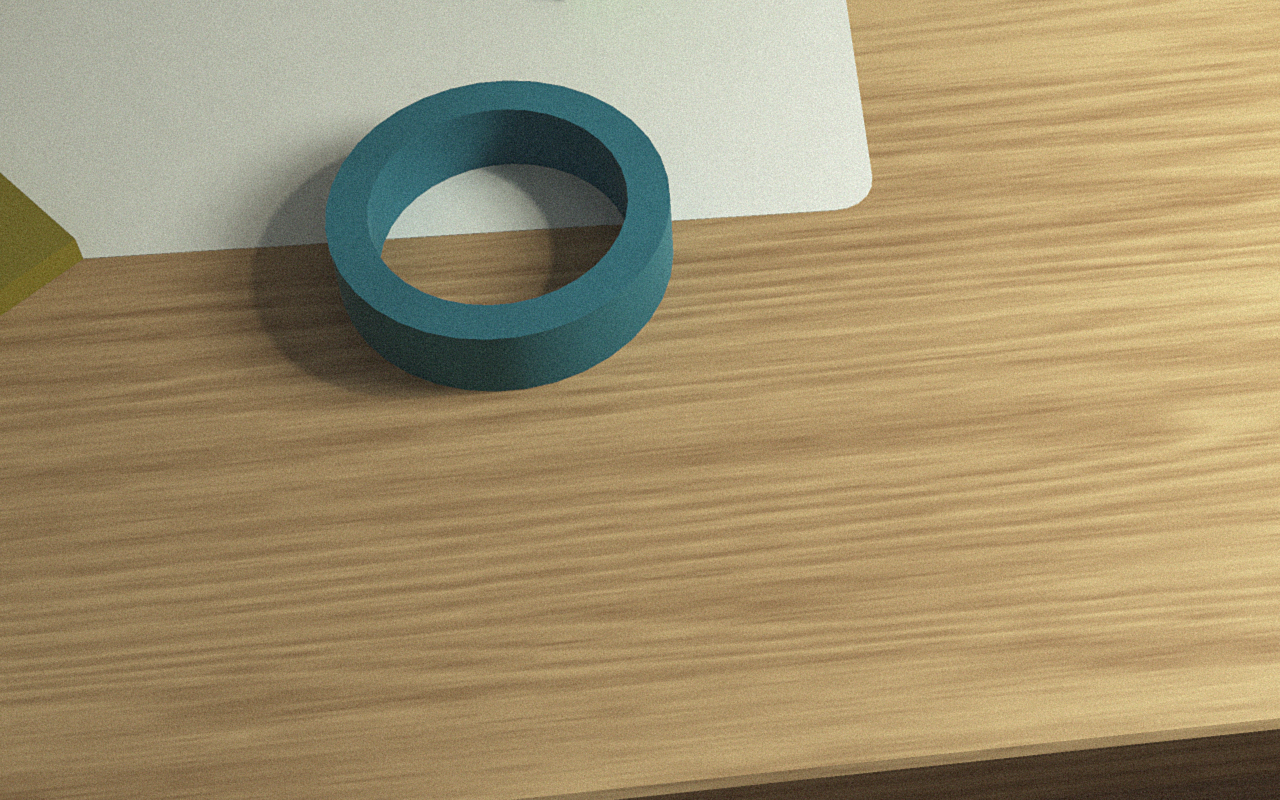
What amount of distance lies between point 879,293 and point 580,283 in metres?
0.09

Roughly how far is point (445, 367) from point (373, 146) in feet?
0.26

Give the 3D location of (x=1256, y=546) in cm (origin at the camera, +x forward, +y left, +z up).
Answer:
(54.3, -16.3, -3.9)

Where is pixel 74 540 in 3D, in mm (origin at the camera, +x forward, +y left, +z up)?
(562, 155, -39)

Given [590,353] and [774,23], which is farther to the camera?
[774,23]

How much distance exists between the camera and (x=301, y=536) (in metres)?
0.56

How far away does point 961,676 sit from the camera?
52.4 cm

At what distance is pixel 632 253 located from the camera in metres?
0.58

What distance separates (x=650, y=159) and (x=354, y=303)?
9.7 centimetres

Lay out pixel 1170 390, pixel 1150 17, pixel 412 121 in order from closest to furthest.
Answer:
pixel 1170 390, pixel 412 121, pixel 1150 17

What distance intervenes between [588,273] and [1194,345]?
17.3 cm

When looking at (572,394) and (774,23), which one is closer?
(572,394)

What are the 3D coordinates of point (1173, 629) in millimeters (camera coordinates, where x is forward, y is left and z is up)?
(529, -138, -59)

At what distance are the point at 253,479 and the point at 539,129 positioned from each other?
0.14 metres

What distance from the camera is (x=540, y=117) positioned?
61.8 centimetres

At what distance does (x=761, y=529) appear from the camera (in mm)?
553

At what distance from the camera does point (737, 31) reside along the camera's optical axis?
2.191 ft

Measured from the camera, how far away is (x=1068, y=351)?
0.58m

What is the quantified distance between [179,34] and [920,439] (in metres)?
0.29

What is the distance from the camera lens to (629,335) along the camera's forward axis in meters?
0.59

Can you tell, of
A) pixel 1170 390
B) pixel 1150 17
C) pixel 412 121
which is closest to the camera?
pixel 1170 390

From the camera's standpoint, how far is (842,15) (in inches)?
26.37

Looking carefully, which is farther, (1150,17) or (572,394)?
(1150,17)
